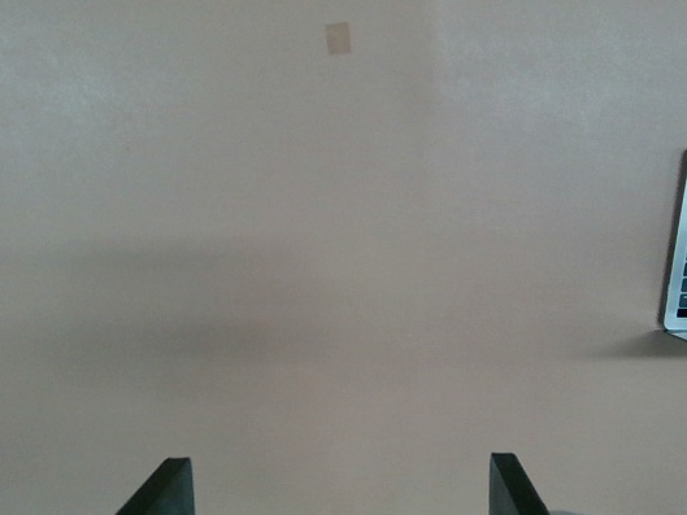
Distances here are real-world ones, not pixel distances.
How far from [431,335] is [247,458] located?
0.912ft

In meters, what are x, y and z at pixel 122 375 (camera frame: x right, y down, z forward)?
(-0.263, 0.142, 0.611)

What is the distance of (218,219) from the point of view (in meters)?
0.568

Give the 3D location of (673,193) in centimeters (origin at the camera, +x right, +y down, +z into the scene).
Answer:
(36.7, -7.1, 53.6)

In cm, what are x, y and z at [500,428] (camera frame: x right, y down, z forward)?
(19.4, 21.1, 60.1)

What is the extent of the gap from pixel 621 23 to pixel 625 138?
0.115 meters

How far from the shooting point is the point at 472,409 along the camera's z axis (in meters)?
0.598

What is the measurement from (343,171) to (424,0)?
191 mm

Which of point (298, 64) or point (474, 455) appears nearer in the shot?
point (298, 64)

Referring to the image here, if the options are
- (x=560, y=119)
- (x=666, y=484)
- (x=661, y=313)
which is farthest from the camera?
(x=666, y=484)

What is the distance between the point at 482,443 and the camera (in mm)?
606

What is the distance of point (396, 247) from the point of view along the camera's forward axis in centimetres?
56.4

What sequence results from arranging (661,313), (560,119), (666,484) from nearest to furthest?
(560,119) → (661,313) → (666,484)

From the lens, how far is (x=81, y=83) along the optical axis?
0.547 m

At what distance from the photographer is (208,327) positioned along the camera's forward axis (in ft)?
1.948

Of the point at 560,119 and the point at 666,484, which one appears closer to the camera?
the point at 560,119

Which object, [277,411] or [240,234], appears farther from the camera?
[277,411]

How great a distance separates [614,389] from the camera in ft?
1.916

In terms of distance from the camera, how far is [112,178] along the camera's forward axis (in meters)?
0.565

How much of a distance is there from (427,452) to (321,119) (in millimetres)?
415

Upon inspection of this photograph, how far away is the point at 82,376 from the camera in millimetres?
614

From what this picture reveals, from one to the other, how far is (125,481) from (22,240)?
31.9 centimetres

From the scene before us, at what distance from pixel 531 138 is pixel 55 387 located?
62.4 cm
